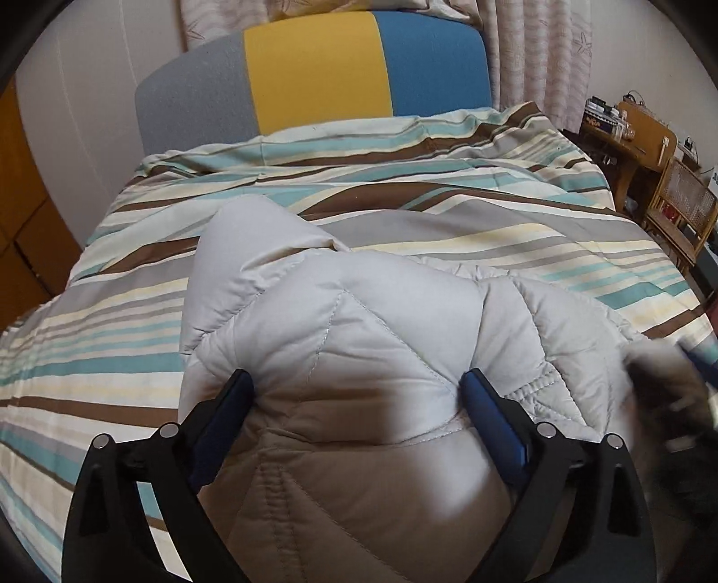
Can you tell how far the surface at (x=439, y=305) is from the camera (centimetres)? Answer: 10.7 centimetres
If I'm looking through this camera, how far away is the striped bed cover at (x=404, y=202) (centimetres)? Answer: 28.3 centimetres
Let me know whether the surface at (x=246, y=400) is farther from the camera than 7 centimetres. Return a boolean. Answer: true
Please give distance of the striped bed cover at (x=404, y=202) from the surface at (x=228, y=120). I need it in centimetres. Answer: 63.5 centimetres
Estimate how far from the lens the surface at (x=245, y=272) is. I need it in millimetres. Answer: 110 millimetres
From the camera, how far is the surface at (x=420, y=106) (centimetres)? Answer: 66.6 centimetres
